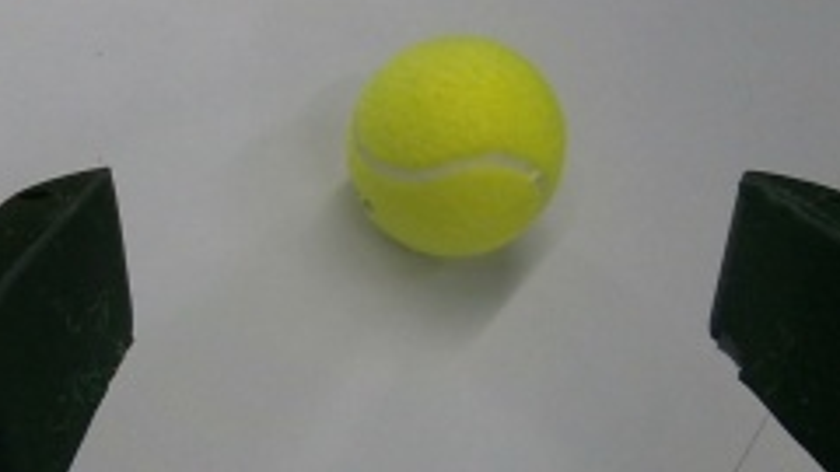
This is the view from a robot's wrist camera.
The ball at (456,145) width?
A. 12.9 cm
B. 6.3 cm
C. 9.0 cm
B. 6.3 cm
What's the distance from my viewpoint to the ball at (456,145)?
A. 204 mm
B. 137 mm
A. 204 mm
